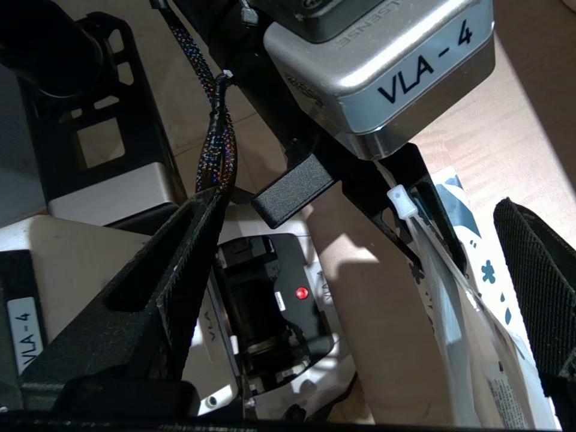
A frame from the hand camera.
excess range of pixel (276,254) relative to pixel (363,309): 598mm
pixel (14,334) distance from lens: 199mm
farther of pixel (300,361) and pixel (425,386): pixel (300,361)
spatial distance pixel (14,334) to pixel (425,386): 261mm
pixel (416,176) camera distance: 183mm
